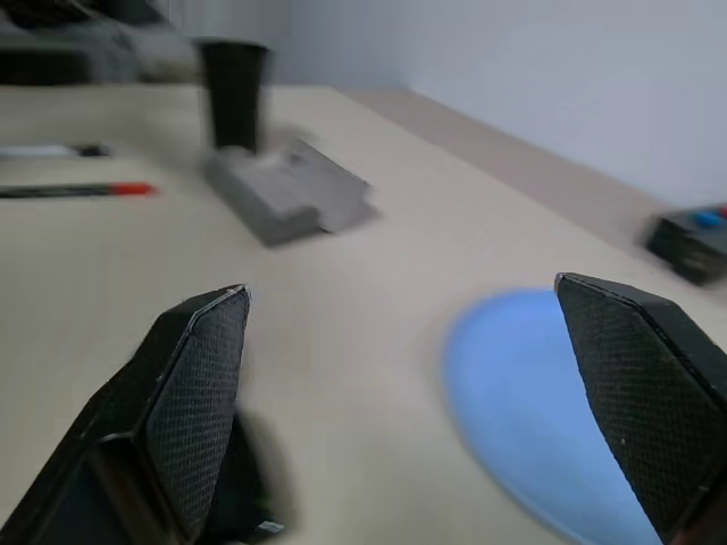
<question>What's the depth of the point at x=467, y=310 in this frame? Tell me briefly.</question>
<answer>Looks like 0.351 m.</answer>
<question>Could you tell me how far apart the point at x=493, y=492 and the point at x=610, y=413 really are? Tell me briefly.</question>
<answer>Close to 0.170 m.</answer>
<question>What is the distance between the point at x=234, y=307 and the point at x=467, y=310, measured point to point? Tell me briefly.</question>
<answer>I'd say 0.279 m.</answer>
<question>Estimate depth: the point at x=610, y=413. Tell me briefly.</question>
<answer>The camera is 0.080 m from the point at x=610, y=413.</answer>
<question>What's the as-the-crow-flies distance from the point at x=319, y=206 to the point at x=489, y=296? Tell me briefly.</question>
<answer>My estimate is 0.185 m.</answer>
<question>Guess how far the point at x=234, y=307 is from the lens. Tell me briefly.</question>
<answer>Roughly 0.095 m.</answer>
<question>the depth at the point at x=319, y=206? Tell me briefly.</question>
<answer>Roughly 0.445 m.</answer>
